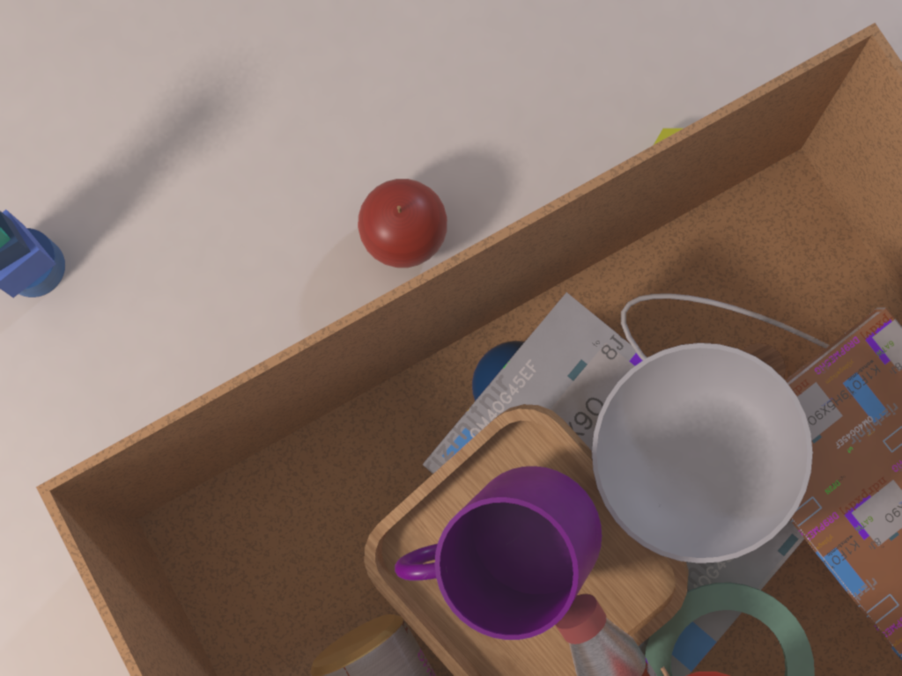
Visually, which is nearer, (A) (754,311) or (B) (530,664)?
(B) (530,664)

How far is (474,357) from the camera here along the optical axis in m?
1.098

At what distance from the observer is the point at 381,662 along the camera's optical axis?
964 millimetres

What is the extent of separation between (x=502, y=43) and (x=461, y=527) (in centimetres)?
44.1

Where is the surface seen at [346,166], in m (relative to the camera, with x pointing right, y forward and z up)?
(-0.083, 1.136, 0.136)

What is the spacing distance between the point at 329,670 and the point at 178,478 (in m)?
0.178

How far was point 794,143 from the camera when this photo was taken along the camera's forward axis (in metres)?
1.093

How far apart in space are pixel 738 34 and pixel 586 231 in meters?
0.267

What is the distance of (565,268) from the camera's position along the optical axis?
1.071 metres

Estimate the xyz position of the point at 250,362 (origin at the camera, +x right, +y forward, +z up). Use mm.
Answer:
(-155, 1106, -19)

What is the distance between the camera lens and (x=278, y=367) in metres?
0.889

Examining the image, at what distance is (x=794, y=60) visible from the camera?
3.749ft

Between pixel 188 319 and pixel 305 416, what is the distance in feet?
0.431

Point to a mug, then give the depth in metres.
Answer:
[513,554], 0.927 metres

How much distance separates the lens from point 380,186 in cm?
108.1

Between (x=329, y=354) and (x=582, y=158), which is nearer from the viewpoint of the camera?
(x=329, y=354)

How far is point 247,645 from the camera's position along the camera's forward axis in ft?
3.476

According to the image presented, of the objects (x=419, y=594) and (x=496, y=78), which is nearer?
(x=419, y=594)
